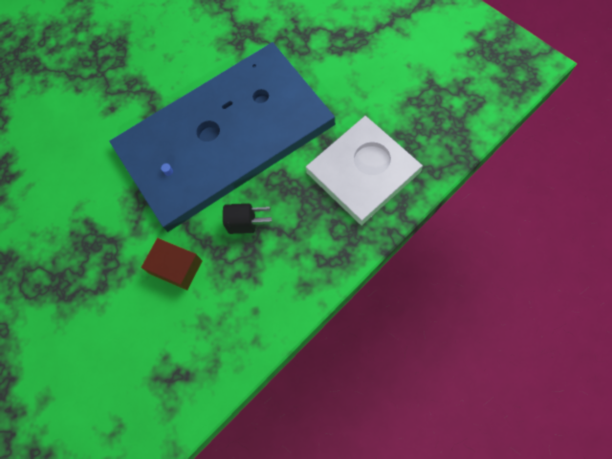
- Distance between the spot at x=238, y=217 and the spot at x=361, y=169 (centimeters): 13.2 cm
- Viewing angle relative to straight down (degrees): 20 degrees
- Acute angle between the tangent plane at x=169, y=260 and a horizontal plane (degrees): 0 degrees
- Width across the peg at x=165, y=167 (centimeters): 0.9 cm
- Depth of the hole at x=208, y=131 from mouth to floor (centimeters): 1.2 cm
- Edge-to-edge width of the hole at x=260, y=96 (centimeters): 1.7 cm
